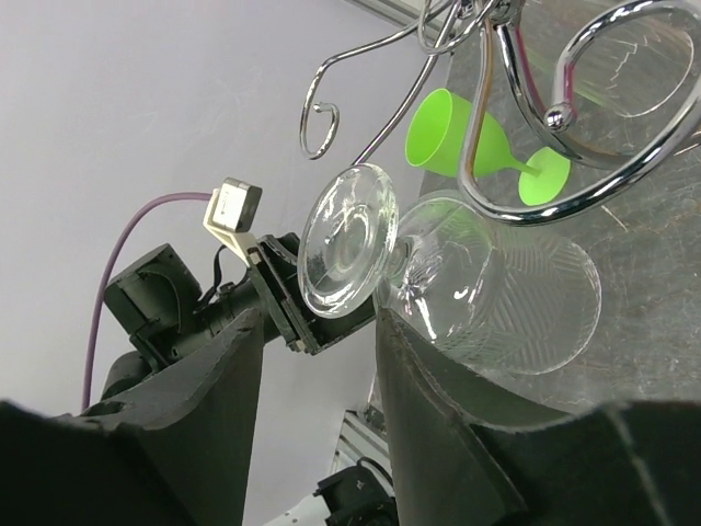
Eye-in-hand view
distance from camera to the spot at pixel (279,161)? (in centimetres) Digits only. -> 79.7
Which sits in front relative to the camera, the spot at pixel (500,86) or the spot at pixel (608,283)? -> spot at pixel (608,283)
Which one's nearer, the spot at pixel (577,237) or the spot at pixel (25,171)? -> spot at pixel (577,237)
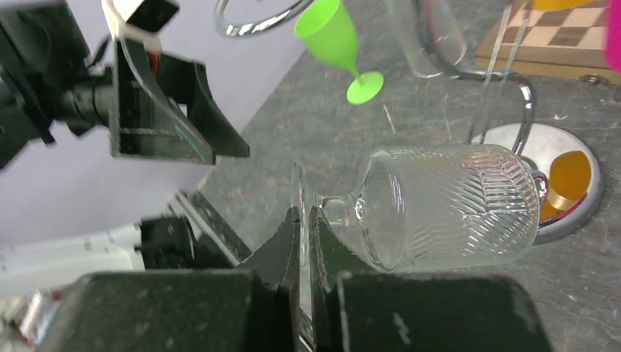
distance from camera to the spot at pixel (25,150)? (in centimetres) Digits only. -> 59.7
Which sits in front relative to the camera, the spot at pixel (599,142) or the spot at pixel (363,243)? -> spot at pixel (363,243)
Which one's nearer, the spot at pixel (105,209) or the spot at pixel (180,253)? -> spot at pixel (180,253)
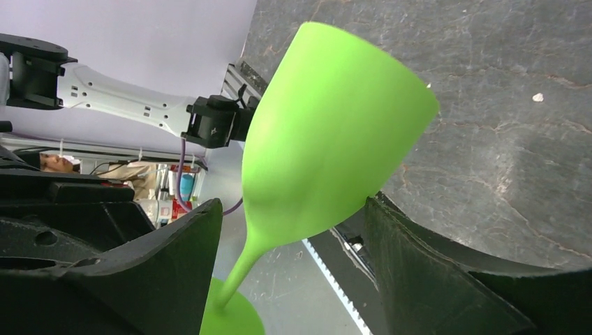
distance from camera to the spot at pixel (250,163)? (in centimetres) Digits only. -> 14.9
Which sits in front relative to the camera, the spot at pixel (317,258) or the spot at pixel (157,137)? -> spot at pixel (317,258)
Which one's nearer, the spot at pixel (485,103) or the spot at pixel (463,259)? -> spot at pixel (463,259)
